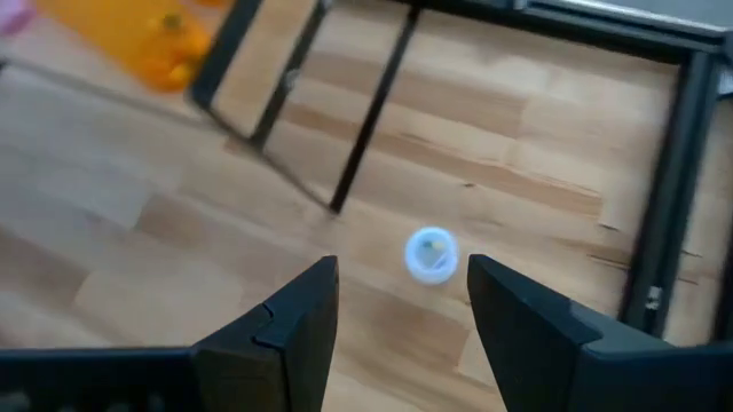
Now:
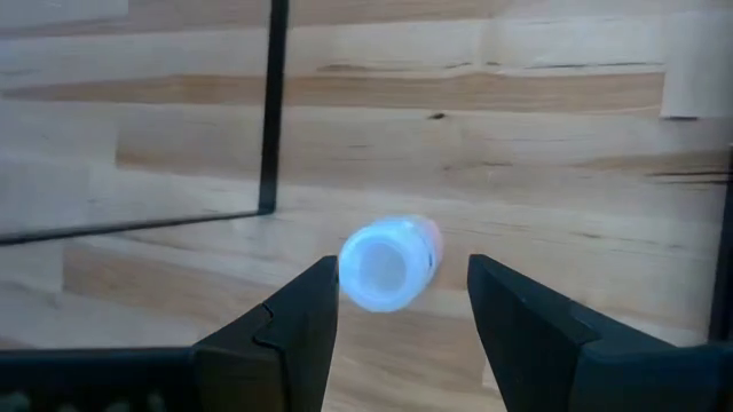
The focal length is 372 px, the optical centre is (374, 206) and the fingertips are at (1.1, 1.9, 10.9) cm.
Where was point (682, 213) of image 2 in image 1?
[601, 282]
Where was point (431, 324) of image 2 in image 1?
[432, 318]
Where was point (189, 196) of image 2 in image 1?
[275, 186]
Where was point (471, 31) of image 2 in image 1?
[502, 143]
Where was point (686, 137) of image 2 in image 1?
[610, 239]
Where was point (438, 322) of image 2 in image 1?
[437, 317]
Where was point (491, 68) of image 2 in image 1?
[509, 167]
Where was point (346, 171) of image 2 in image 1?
[399, 201]
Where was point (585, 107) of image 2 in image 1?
[558, 205]
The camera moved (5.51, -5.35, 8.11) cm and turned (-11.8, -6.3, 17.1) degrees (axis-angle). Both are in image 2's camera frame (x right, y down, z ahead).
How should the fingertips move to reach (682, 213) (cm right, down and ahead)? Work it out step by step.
Same point in image 1: (601, 282)
Lens distortion: small
With the camera's turn undone = (601, 282) rotated by (11.8, 6.3, -17.1) degrees = (662, 127)
Parallax in y = 127 - 213 = -86 px
Pixels from centre = 127 - 206 = -79 px
Depth = (focal length · move down - pixels from centre · move ahead) / parallax = (372 · (-5.35) - (-79) · 8.11) / (-86) = (-1990.2 - (-640.69)) / (-86) = -1349.51 / (-86) = 15.7 cm
Right of the camera ≈ 13.2 cm
Down from the camera ≈ 0.3 cm
From the fingertips = (right, down, depth) - fingertips = (13.2, 0.3, 15.7) - (1.1, 1.9, 10.9) = (12.1, -1.6, 4.8) cm
Between the fingers? no
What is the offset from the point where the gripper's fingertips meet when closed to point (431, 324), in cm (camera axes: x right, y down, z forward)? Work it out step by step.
Same point in image 1: (432, 318)
Lens distortion: small
With the camera's turn undone = (432, 318) rotated by (11.8, 6.3, -17.1) degrees = (491, 214)
Parallax in y = 214 - 324 = -110 px
Pixels from centre = 214 - 206 = 8 px
Depth = (focal length · move down - pixels from centre · move ahead) / parallax = (372 · (-5.35) - 8 · 8.11) / (-110) = (-1990.2 - 64.88) / (-110) = -2055.08 / (-110) = 18.7 cm
Right of the camera = (x - centre x) · depth / focal length = (431 - 374) · 18.7 / 372 = 2.9 cm
Down from the camera = (y - centre y) · depth / focal length = (324 - 206) · 18.7 / 372 = 5.9 cm
From the fingertips = (right, down, depth) - fingertips = (2.9, 5.9, 18.7) - (1.1, 1.9, 10.9) = (1.8, 4.0, 7.8) cm
Between the fingers? no
